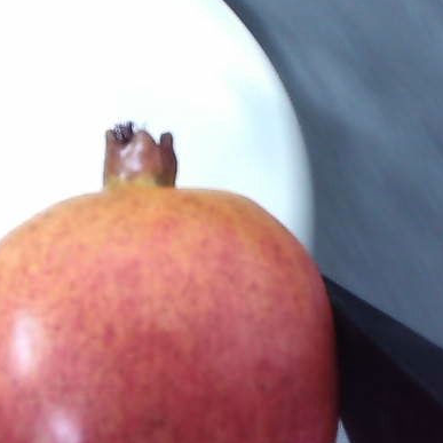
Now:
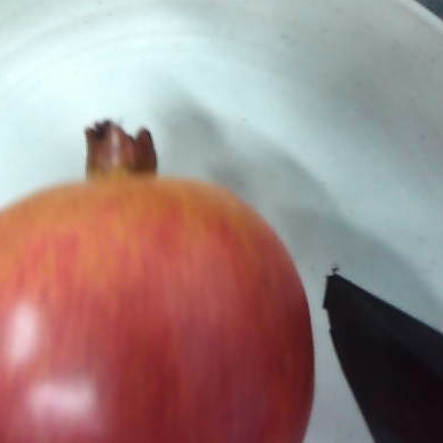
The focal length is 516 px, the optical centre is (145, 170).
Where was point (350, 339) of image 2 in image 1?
on the gripper
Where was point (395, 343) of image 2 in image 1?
on the gripper
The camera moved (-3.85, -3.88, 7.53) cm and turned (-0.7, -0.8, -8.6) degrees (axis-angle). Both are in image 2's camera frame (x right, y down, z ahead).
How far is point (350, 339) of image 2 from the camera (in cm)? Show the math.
In image 1: it moves with the camera, so can't triangulate
Depth ≈ 10.7 cm
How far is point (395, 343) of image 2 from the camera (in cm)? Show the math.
In image 1: it moves with the camera, so can't triangulate
Depth ≈ 9.2 cm
